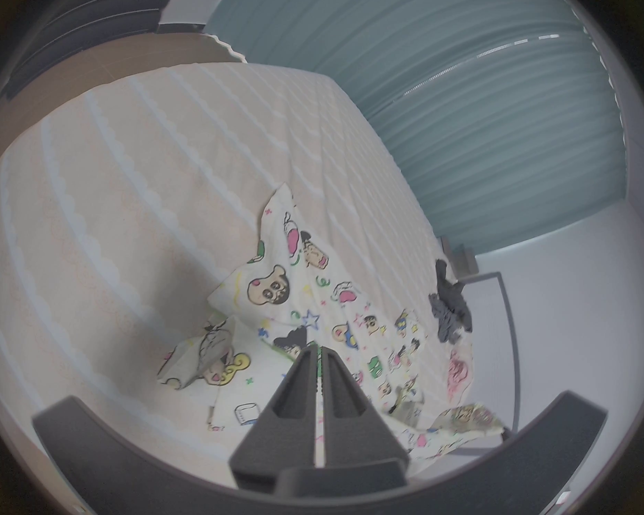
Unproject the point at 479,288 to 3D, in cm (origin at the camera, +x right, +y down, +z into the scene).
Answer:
(144.3, 28.7, 129.9)

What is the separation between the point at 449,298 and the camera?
0.760 metres

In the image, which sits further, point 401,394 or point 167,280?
point 401,394

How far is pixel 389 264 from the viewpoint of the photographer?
47.3 cm

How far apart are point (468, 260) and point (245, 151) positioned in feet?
6.781

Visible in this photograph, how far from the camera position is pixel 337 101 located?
24.84 inches

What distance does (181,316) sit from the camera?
0.436 feet

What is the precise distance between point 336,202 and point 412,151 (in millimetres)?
1215

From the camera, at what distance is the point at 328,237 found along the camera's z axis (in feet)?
1.012

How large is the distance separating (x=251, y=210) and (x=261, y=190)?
40 millimetres

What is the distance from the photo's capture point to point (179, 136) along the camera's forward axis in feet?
0.545

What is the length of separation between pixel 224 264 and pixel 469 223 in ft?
6.334

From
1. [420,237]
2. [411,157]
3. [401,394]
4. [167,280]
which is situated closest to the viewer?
[167,280]

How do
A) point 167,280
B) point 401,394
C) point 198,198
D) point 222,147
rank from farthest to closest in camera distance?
point 401,394 → point 222,147 → point 198,198 → point 167,280

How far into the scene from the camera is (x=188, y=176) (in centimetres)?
17.0

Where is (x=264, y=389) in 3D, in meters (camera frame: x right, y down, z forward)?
(-0.052, 0.121, 0.137)

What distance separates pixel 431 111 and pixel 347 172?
3.599ft

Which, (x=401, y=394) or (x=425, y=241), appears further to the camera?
(x=425, y=241)

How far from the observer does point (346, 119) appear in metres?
0.619

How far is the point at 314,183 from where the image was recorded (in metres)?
0.328

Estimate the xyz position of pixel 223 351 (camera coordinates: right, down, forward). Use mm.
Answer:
(-84, 81, 131)

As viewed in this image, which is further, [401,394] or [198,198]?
[401,394]

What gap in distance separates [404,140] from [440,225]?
0.873 m
